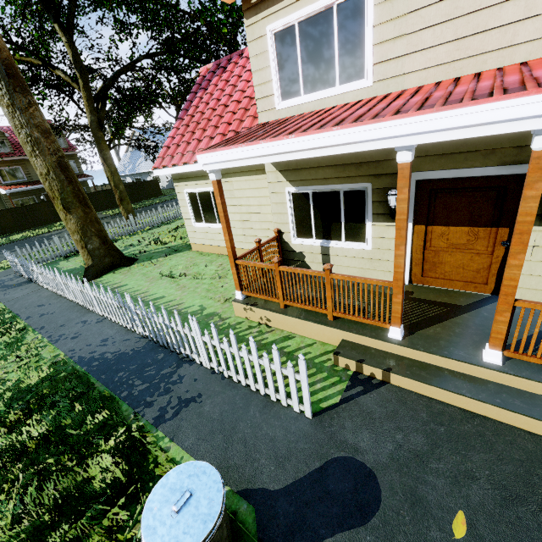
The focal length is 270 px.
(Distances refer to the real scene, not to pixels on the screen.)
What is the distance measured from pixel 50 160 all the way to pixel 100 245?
3082mm

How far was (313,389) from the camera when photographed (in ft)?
13.7

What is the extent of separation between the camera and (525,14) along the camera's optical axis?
3412 millimetres

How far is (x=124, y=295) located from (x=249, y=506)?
23.3 feet

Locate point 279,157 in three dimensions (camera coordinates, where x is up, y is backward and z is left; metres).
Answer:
(1.68, -4.01, -0.12)

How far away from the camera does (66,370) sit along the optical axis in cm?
552

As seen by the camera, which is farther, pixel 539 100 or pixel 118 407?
pixel 118 407

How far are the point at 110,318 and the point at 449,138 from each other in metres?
7.87

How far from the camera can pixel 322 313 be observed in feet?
16.9

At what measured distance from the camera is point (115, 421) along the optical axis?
4164 millimetres

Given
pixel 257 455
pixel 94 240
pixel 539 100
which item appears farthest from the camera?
pixel 94 240

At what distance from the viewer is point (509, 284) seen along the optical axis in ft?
10.3

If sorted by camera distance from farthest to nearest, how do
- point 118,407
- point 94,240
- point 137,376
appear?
point 94,240 > point 137,376 > point 118,407

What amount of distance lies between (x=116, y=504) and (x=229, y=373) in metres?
2.06

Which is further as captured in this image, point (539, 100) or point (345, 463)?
point (345, 463)

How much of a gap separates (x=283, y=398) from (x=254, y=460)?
85cm

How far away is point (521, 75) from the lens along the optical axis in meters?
2.98

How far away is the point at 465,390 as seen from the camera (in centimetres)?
349

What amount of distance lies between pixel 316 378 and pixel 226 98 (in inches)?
344

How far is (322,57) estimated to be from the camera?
493cm

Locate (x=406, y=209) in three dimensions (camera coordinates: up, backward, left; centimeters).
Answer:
(78, -343, -172)

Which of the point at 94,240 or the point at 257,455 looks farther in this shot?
the point at 94,240

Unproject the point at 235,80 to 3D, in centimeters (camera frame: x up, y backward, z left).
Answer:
(623, -888, 118)
